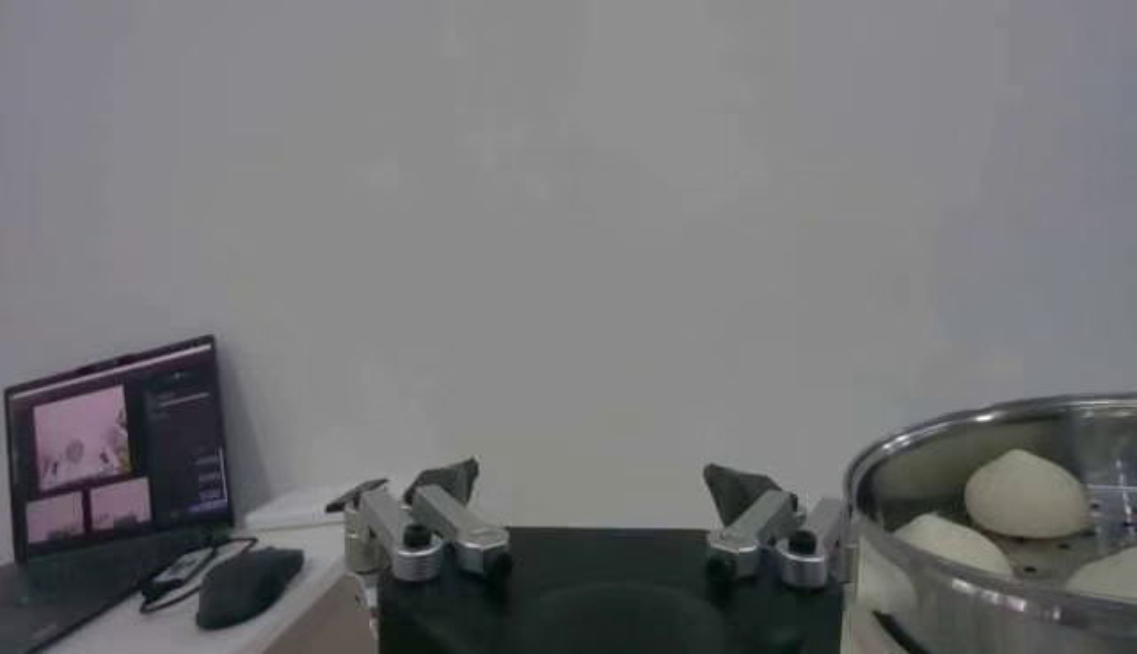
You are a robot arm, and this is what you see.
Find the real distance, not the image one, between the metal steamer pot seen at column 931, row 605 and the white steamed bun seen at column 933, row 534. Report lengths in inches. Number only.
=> 2.9
